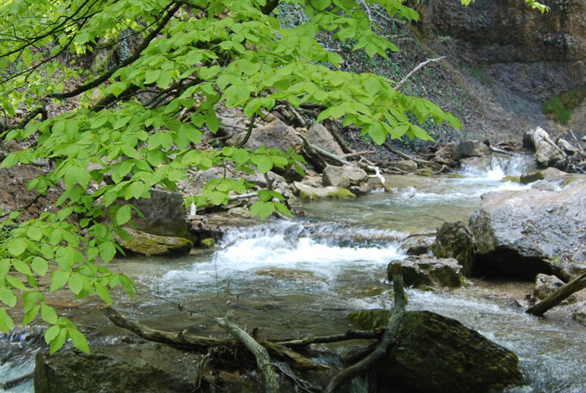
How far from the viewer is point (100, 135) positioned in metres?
2.67

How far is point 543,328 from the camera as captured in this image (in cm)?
633

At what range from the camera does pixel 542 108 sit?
24.9 metres

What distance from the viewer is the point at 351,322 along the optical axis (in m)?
6.40

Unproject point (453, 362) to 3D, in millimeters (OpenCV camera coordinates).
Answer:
(1265, 1309, 5075)

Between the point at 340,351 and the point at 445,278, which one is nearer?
the point at 340,351

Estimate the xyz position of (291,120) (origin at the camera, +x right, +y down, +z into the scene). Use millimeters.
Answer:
(-33, -2001, 16850)

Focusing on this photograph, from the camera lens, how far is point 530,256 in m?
7.92

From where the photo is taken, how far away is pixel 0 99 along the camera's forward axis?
149 inches

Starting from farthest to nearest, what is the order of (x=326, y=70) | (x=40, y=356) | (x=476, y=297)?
(x=476, y=297)
(x=40, y=356)
(x=326, y=70)

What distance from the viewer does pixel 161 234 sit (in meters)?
10.0

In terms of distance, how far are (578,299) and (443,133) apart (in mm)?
14693

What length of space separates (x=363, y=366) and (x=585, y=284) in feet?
9.04

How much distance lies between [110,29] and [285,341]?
2.72 metres

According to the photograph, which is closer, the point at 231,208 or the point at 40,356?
the point at 40,356

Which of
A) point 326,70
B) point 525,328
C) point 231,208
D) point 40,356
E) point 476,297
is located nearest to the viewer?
point 326,70

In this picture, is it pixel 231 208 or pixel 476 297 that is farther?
pixel 231 208

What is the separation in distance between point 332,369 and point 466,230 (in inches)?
159

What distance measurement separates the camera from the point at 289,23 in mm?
18575

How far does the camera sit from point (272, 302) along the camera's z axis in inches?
288

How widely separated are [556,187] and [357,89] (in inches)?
503

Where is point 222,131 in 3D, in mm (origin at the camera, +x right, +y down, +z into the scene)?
(-1674, -1527, 15094)

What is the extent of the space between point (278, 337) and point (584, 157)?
14555 mm
